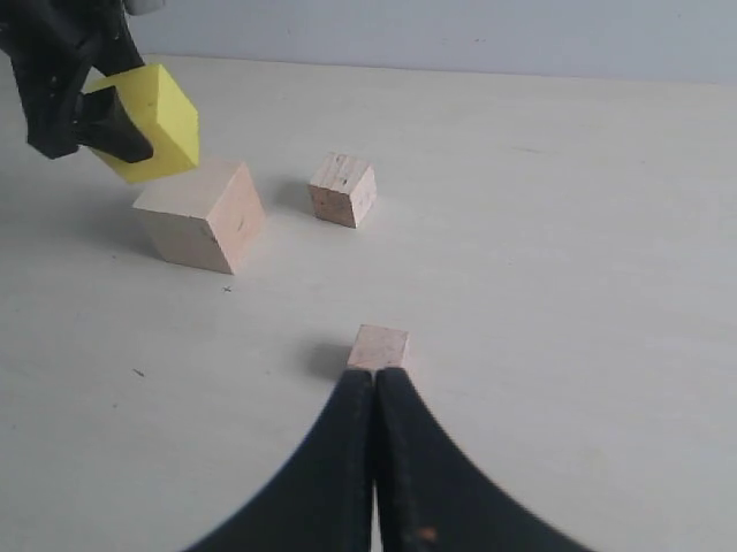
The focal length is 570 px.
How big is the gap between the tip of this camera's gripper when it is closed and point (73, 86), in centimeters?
31.3

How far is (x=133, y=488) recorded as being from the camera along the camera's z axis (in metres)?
0.431

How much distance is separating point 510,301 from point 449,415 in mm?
119

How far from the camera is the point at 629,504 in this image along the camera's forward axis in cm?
38.2

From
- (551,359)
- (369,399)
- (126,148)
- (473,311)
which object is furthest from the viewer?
(473,311)

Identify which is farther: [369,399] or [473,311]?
[473,311]

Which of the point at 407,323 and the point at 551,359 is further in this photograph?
the point at 407,323

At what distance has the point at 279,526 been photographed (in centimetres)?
6.5

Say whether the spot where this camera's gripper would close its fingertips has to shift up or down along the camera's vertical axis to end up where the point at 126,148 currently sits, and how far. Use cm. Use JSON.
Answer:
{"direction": "up", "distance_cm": 10.3}

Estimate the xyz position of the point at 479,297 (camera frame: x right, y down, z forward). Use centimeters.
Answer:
(10.0, 3.9, 50.2)

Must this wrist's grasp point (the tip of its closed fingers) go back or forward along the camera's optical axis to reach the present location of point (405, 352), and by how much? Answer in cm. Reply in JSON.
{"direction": "forward", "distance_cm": 31.7}

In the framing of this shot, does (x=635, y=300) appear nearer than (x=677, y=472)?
No

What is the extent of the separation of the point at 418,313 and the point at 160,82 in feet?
0.902

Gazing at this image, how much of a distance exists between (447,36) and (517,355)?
42.0 cm

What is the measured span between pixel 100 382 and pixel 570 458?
38.7cm

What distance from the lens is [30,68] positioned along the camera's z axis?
34.2 centimetres

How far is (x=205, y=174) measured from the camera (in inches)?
20.92

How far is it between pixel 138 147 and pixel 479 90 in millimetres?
448

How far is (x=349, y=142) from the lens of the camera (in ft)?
2.180

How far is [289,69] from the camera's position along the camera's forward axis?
778 millimetres

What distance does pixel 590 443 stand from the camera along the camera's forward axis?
1.347 ft

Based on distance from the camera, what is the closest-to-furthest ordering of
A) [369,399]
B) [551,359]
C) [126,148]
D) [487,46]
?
[369,399] → [126,148] → [551,359] → [487,46]

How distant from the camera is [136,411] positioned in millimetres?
473

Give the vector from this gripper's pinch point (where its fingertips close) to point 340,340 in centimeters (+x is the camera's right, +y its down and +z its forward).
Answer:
(-2.5, 4.2, 37.2)

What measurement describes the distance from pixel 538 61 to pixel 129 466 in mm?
607

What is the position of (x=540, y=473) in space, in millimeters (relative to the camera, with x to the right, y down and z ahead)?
(122, 155, 402)

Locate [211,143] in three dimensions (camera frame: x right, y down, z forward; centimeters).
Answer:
(-19.0, -13.5, 69.6)
